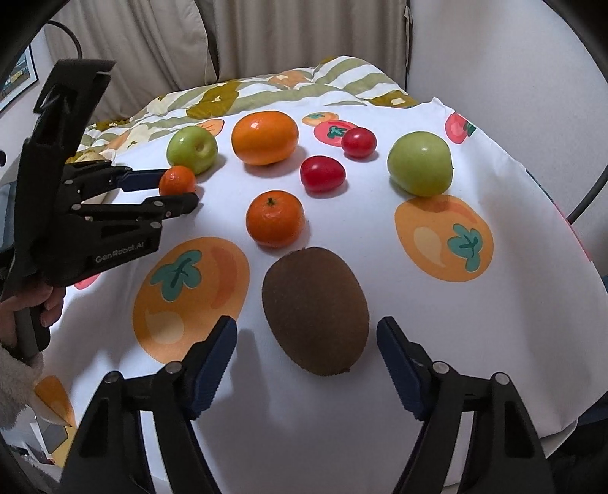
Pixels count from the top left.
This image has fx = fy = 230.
Measure the width of the brown kiwi from the image.
roughly 4.6 centimetres
How far is the brown kiwi from me, looking through this camera?
roughly 9.7 centimetres
